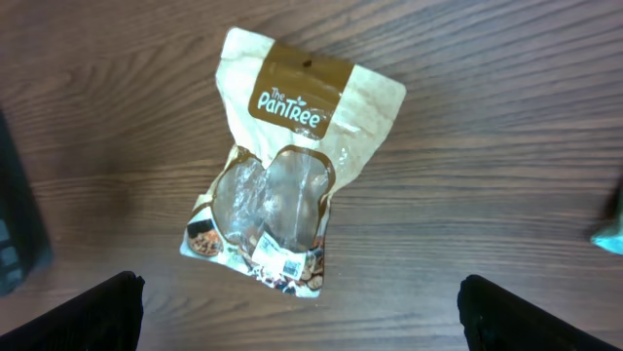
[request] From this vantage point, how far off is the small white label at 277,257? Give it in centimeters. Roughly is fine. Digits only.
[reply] 29
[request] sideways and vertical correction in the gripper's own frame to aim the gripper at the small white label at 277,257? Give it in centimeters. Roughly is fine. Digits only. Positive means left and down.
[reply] [3, 12]
